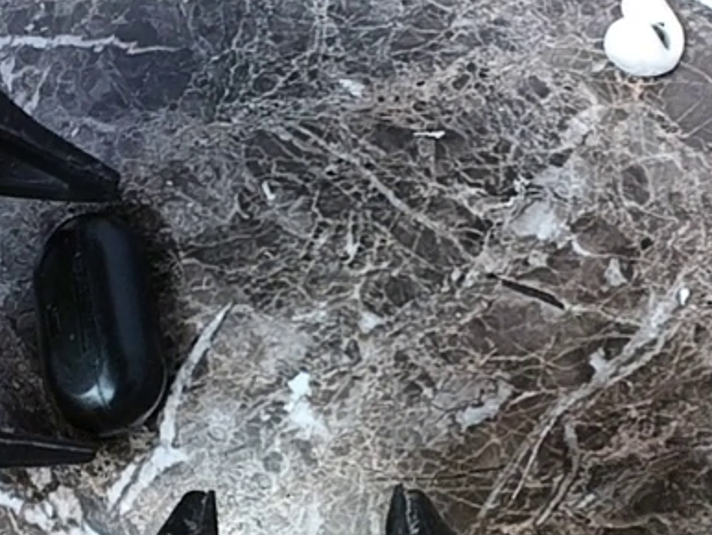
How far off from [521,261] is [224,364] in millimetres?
86

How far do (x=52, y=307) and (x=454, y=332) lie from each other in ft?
0.367

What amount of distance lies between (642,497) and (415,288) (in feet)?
0.263

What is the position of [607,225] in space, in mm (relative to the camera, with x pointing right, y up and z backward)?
(66, 10, -156)

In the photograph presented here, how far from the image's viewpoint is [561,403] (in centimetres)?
14.9

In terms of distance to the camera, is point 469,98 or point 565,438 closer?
point 565,438

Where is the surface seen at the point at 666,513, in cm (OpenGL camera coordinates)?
(7.7, -6.1, -13.6)

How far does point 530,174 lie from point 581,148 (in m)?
0.016

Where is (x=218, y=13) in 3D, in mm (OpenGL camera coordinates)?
(-48, 89, -206)

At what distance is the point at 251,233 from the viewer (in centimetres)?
18.2

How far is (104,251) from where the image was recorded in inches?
6.65

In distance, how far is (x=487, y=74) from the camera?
17.4 centimetres

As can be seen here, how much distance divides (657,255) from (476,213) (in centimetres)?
5.0

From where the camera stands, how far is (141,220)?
7.61 inches

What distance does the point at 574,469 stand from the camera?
14.5 centimetres

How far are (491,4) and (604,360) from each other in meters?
0.109

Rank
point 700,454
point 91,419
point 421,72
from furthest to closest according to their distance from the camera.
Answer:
point 421,72 → point 91,419 → point 700,454

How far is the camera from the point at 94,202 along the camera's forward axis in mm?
193

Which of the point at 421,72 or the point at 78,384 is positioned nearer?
the point at 78,384

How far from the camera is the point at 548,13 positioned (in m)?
0.174

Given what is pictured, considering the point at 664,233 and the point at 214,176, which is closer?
the point at 664,233

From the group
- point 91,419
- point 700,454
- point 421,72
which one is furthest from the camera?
point 421,72

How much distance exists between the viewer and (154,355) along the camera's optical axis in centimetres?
16.5
